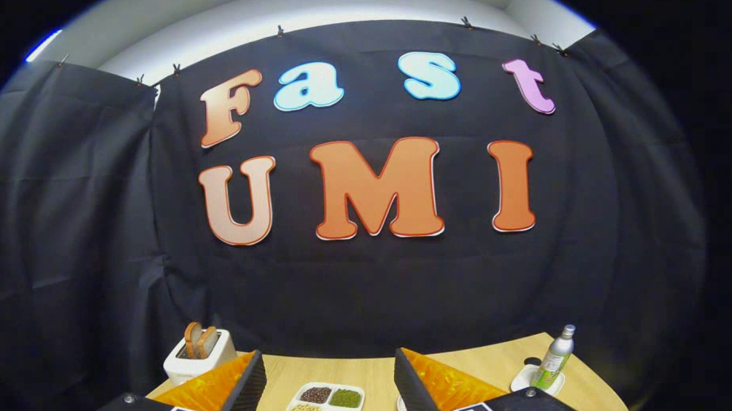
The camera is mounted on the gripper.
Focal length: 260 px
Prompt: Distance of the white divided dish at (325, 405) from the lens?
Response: About 0.410m.

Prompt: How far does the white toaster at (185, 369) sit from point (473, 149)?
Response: 0.964m

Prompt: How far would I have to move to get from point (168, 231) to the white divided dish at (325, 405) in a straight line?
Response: 0.903m or so.

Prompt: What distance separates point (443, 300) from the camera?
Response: It's roughly 0.722m from the lens.

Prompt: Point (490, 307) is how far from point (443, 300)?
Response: My estimate is 0.172m.

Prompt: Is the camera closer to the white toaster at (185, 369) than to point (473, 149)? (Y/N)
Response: Y

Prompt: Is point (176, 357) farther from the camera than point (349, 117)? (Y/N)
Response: N

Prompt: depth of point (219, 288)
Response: Close to 0.797m.

